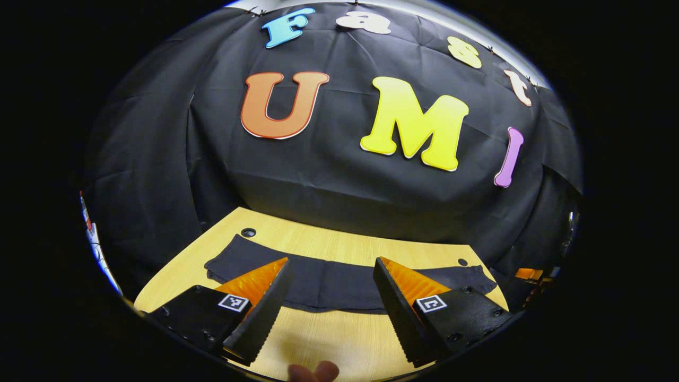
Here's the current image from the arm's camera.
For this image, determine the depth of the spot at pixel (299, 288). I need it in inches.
13.5
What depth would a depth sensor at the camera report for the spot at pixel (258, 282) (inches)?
3.7
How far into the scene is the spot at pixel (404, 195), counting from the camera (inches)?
21.4
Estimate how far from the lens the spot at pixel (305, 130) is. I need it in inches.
19.5
